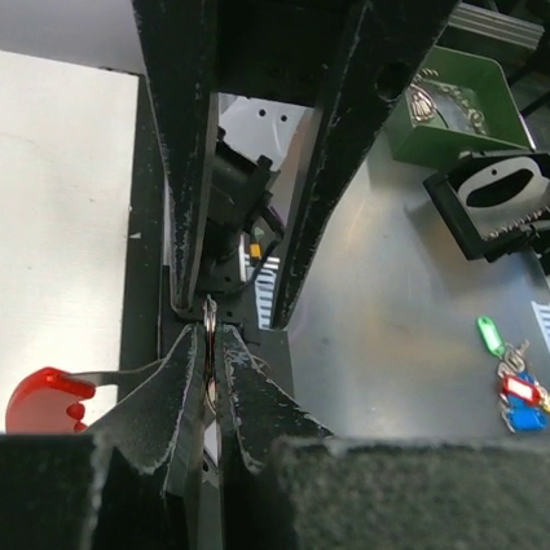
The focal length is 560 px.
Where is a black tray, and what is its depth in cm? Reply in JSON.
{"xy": [546, 231], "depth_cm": 68.4}
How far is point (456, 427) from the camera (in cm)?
57.2
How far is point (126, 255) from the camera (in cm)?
57.1
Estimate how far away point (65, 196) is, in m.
0.587
